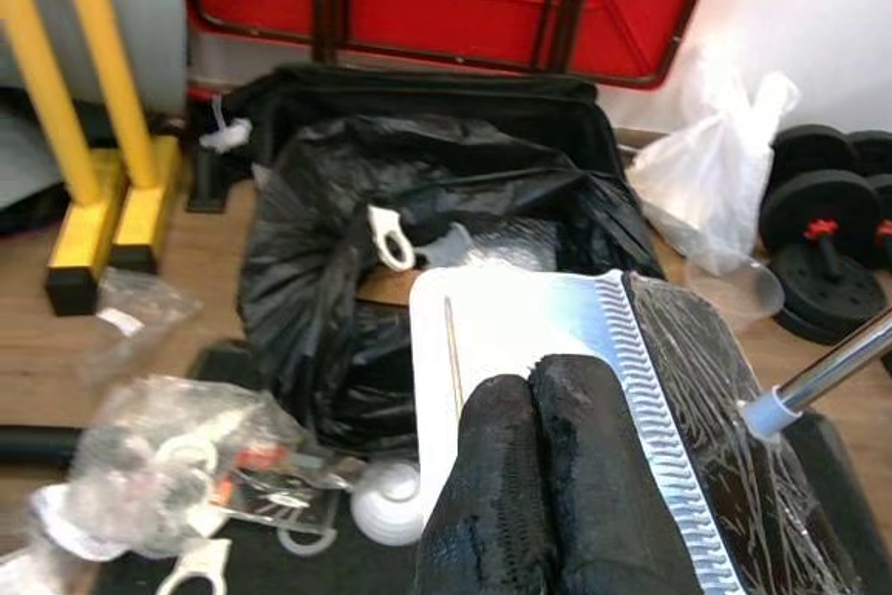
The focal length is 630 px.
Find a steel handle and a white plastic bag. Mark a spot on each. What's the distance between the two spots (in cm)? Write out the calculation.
Steel handle: at (874, 339), depth ≈ 37.7 cm
White plastic bag: at (718, 173), depth ≈ 111.7 cm
Gap across the image ≈ 29.0 cm
Depth gap = 111.7 - 37.7 = 74.0 cm
Distance = √(gap across the image² + depth gap²) = √(29.0² + 74.0²) = 79.5 cm
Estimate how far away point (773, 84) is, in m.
1.10
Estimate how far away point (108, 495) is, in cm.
64.9
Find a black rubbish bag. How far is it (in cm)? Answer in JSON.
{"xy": [325, 229], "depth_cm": 75.1}
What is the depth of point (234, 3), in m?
1.00
